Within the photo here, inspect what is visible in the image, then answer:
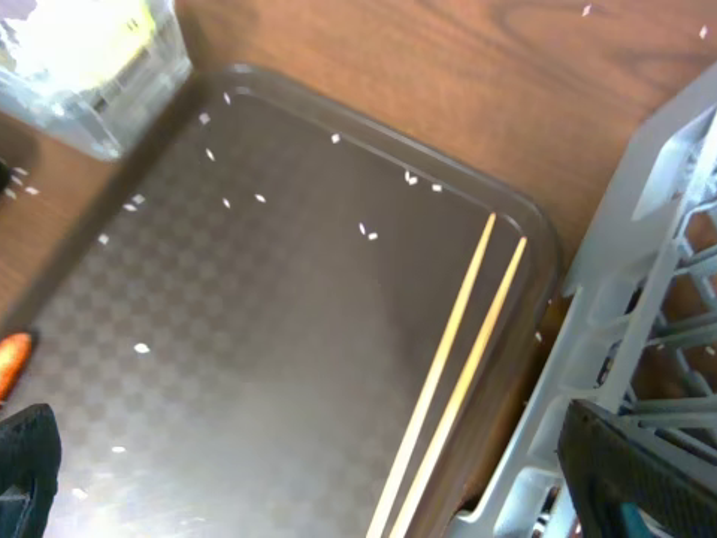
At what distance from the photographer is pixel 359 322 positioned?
31.7 cm

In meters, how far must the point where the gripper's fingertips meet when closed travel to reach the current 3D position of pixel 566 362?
0.209

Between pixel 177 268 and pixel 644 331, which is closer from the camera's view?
pixel 644 331

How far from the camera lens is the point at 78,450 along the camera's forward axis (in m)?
0.283

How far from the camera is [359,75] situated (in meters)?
0.383

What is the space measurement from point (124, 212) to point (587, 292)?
0.306 metres

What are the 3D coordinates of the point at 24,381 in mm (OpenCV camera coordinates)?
(-216, 73, 293)

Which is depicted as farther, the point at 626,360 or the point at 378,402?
the point at 378,402

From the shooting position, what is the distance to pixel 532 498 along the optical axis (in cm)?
23.4

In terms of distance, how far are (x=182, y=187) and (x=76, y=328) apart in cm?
12.1

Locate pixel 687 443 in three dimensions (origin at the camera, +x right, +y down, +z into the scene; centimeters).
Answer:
(18.7, 9.9, 29.3)

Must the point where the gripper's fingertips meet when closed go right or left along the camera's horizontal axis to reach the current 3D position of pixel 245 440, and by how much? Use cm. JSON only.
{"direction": "left", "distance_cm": 6.0}

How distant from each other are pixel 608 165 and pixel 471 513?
0.259m

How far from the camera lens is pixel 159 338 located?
1.006 feet

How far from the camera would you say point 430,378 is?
307 mm

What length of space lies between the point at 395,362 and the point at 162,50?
0.873 feet

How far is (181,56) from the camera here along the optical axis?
351 millimetres

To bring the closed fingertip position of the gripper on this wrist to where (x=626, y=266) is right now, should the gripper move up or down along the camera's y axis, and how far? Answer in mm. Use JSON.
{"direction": "up", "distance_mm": 36}

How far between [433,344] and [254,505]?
0.477ft

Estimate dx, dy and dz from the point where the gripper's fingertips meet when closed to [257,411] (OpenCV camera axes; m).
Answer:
(-0.054, 0.054, 0.201)

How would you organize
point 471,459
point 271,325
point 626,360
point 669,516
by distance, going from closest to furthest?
point 669,516 → point 626,360 → point 471,459 → point 271,325

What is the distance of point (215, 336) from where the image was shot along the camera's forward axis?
30.9 centimetres

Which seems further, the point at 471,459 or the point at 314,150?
the point at 314,150

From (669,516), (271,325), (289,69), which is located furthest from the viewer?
(289,69)

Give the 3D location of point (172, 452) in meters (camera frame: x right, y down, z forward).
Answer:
(-0.113, 0.111, 0.285)

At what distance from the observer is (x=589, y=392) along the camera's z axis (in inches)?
9.13

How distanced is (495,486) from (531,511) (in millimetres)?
28
